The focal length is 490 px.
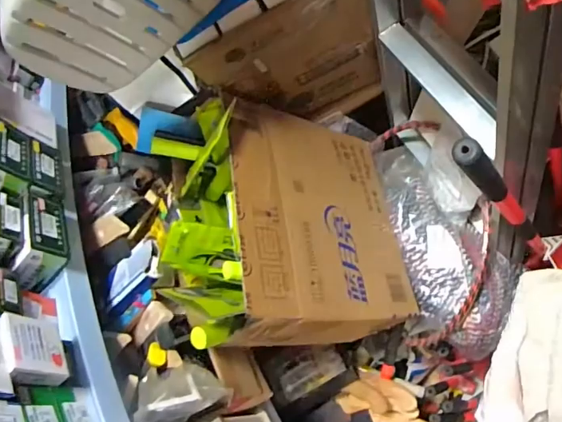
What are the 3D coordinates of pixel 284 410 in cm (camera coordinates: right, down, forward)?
(-2.6, 47.1, 111.5)

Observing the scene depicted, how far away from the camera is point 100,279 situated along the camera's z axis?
994 millimetres

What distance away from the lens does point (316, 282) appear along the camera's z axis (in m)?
0.831

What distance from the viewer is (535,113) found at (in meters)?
0.614

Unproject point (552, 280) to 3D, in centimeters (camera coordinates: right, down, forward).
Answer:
(22.9, 6.6, 37.5)

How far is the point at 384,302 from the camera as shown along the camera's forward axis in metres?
0.918

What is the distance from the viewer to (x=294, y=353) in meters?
1.074

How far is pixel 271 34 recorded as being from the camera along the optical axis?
830 mm

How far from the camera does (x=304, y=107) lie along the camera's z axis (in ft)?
3.593

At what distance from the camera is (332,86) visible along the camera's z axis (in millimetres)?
1041

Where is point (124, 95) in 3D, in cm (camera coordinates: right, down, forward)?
(-35.8, -22.9, 102.7)

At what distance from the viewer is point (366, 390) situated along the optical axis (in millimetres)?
1098
